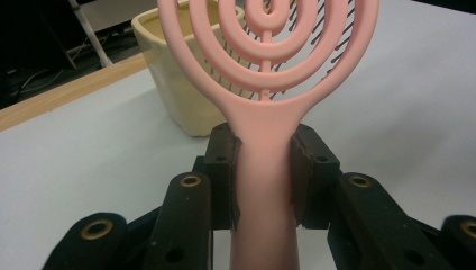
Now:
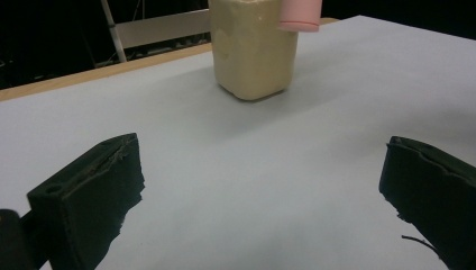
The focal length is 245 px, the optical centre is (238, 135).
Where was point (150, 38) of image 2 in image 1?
[122, 17]
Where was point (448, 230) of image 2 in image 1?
on the gripper
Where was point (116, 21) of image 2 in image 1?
[80, 3]
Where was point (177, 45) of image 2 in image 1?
hidden
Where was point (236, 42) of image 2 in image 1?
[171, 82]
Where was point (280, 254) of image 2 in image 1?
out of view
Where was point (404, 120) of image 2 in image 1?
[375, 148]
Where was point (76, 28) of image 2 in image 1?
[37, 16]
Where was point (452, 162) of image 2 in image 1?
on the gripper
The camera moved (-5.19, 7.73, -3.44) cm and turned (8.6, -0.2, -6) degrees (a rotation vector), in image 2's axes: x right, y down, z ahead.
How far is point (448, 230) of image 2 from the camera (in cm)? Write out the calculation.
Match in image 1: it moves with the camera, so can't triangulate
Depth by eye ~ 6.6 cm
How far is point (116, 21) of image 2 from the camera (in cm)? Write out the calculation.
Match in image 1: (80, 3)
Lens distortion: small
With the camera's turn undone = (80, 3) rotated by (-8.6, 0.2, 6) degrees = (104, 33)
Parallax in x = 104 - 116 = -12 px
Pixels from centre = 104 - 238 = -134 px
Depth = (focal length * move right - pixels from centre * move ahead) / parallax = (245 * (-5.19) - (-134) * (-3.44)) / (-12) = (-1271.55 - 460.96) / (-12) = -1732.51 / (-12) = 144.4 cm
